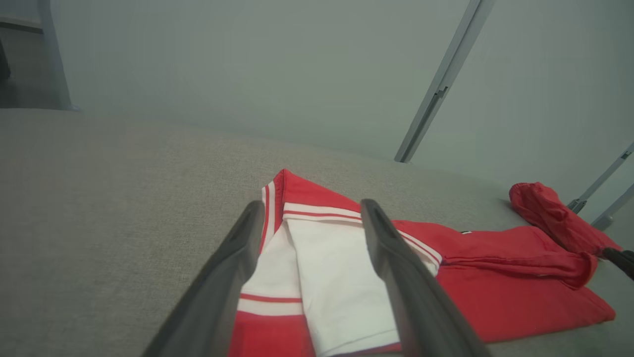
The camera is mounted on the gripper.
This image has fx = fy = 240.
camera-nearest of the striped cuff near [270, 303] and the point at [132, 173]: the striped cuff near [270, 303]
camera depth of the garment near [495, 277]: 25.7 cm
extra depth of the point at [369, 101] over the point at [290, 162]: 33.9 cm
